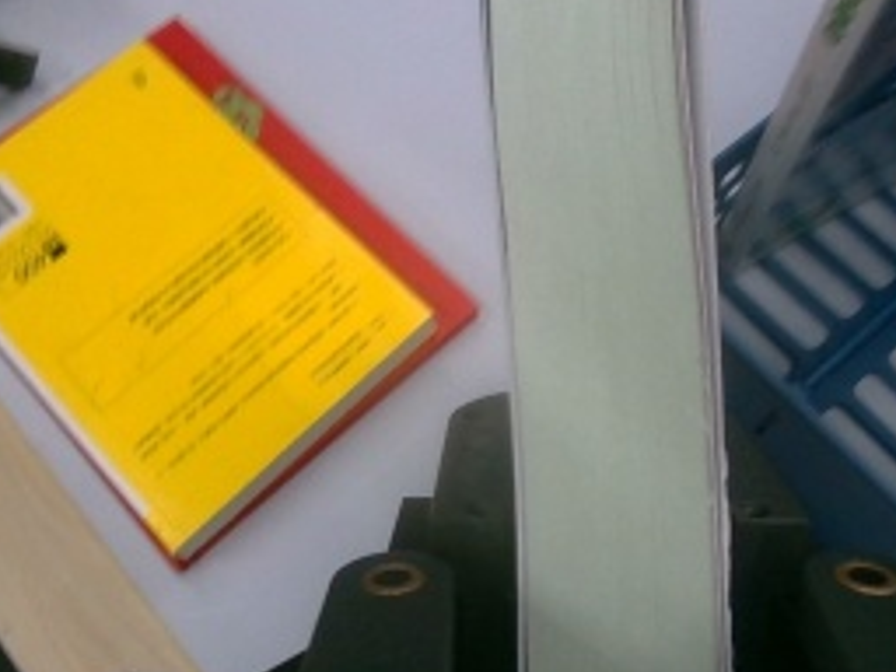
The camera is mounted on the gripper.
Input: The book seen at 201,295 width? No need to be exact. Spell it out.
Output: one hundred seventy-two millimetres
Input: How far is the book seen at 201,295 from me, looking through this camera? No need to be exact. Spell it out.
Output: three hundred thirty-nine millimetres
